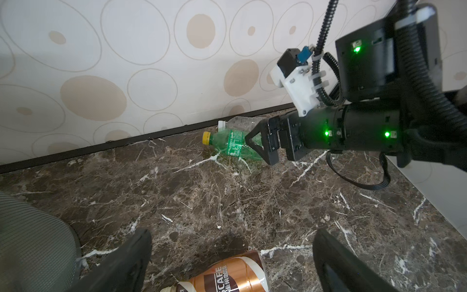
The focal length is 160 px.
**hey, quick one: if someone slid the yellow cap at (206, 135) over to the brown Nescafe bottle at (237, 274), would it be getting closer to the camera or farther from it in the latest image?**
closer

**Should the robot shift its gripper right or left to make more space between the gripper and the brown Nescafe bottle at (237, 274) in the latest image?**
left

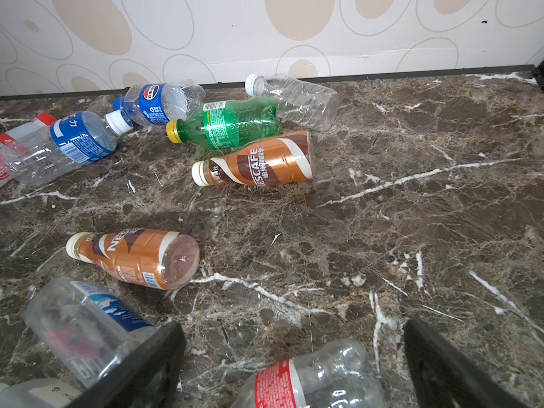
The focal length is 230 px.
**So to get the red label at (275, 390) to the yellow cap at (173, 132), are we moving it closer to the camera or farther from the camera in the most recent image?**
farther

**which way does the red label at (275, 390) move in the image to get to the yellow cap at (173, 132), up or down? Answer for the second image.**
up

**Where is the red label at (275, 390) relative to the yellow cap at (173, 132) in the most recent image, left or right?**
right

